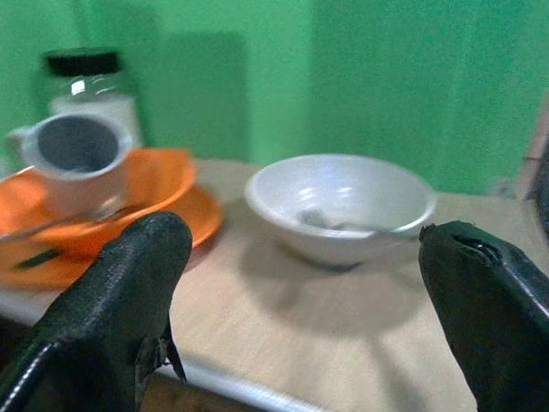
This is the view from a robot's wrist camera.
**Question:** Quick one: depth of point (145, 285)?
**Answer:** 7.3 cm

**Question:** which one closer to camera, point (482, 36) or point (486, 171)?
**Answer:** point (482, 36)

**Question:** What is the depth value of point (240, 283)?
**Answer:** 29.6 cm

**Question:** Please tell me the depth of point (451, 34) as seen from the camera.
**Answer:** 37.2 cm

**Question:** What's the z-distance of point (373, 347) from the camera?
**Answer:** 24.4 cm

**Question:** Is the gap between the camera and point (136, 360) smaller than 10 cm? Reply YES or NO.
**Answer:** YES

**Question:** In three-dimensional space, how far apart are point (482, 36) and point (486, 171)?
**Answer:** 14.5 cm

